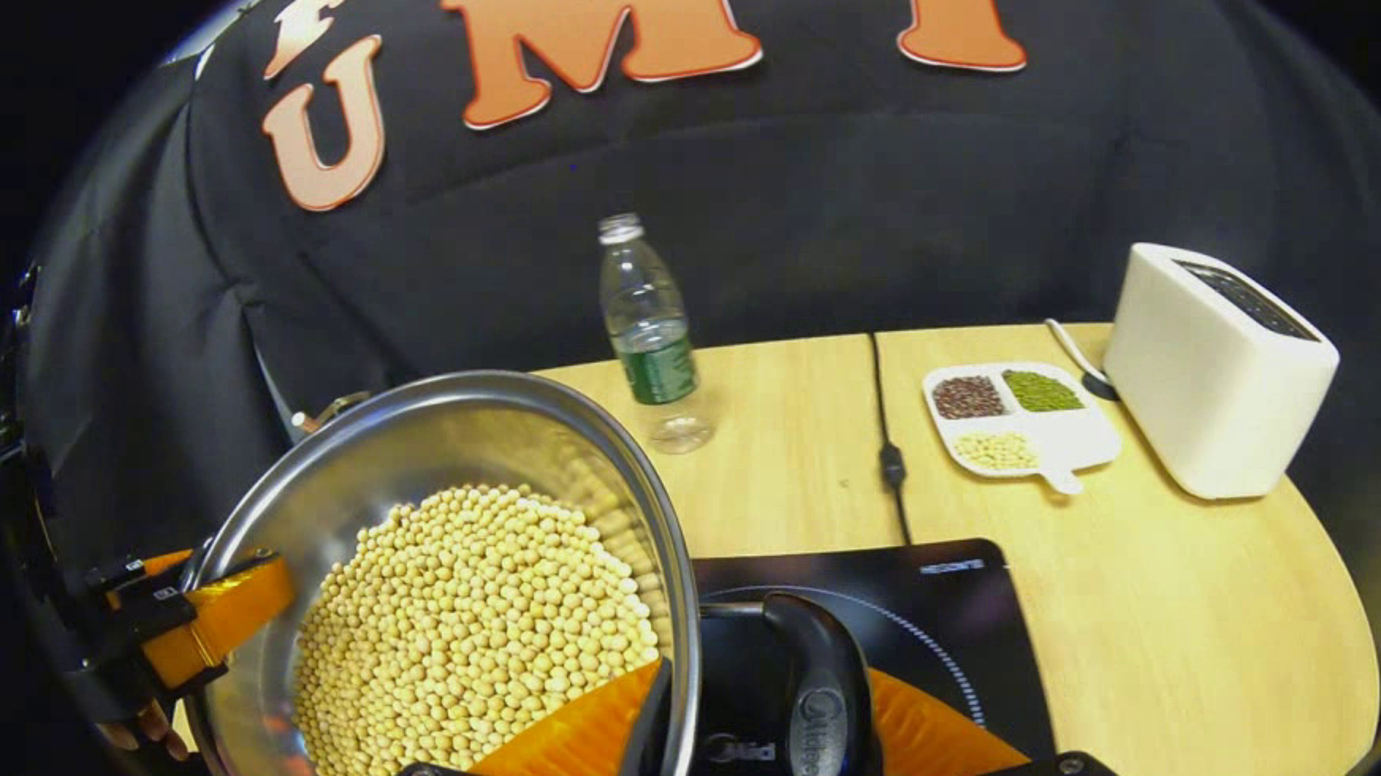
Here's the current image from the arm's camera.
Q1. The small bottle @ (640, 290) — how wide is it in reality? Answer in cm. A rough figure will do.
A1. 6

